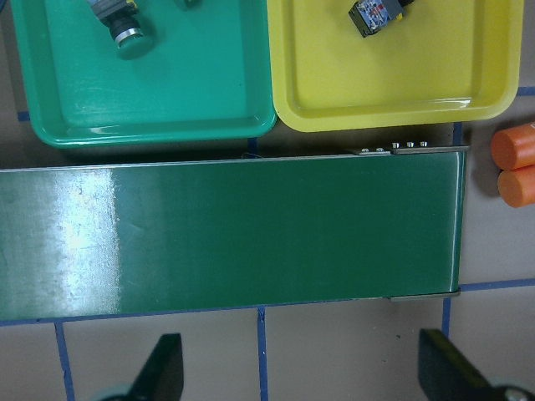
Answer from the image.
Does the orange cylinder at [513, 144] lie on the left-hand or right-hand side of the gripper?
Right

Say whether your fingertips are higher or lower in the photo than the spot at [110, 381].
Higher

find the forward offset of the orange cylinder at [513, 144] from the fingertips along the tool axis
10.8 in

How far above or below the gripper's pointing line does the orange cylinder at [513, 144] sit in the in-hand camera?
3.5 in up

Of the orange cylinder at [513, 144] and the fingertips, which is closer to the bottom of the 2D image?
The fingertips

